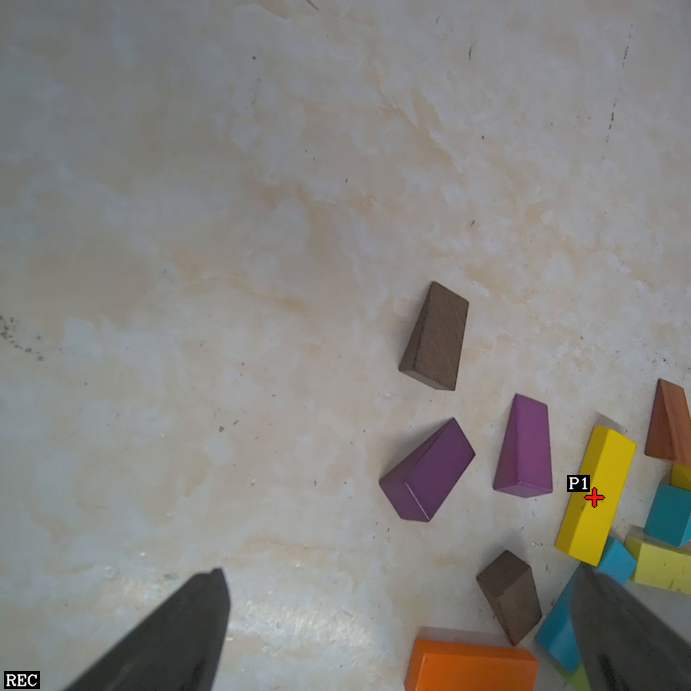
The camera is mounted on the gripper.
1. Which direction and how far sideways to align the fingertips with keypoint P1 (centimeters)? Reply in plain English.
About 14.6 cm right.
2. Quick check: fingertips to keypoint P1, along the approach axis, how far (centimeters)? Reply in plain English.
14.4 cm from the fingertips.
